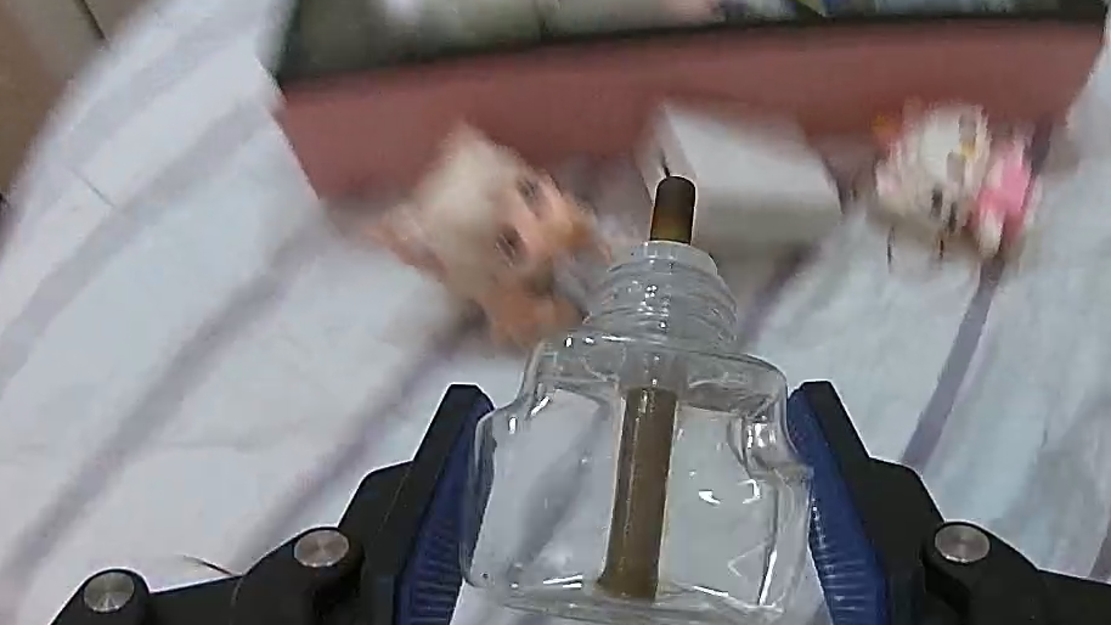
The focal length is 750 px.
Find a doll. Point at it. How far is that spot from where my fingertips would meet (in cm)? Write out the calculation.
Where the fingertips would meet: at (630, 405), depth ≈ 13.1 cm
Doll: at (484, 224), depth ≈ 19.1 cm
Forward = object depth − fingertip depth = 19.1 − 13.1 = 6.0 cm
Right of the fingertips ≈ -3.8 cm
Down from the fingertips ≈ -3.1 cm
Straight-line distance = √(forward² + right² + down²) = √(6.0² + (-3.8)² + (-3.1)²) = 7.7 cm
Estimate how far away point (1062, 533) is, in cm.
16.5
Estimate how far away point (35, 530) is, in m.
0.157
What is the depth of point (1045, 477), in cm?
17.5
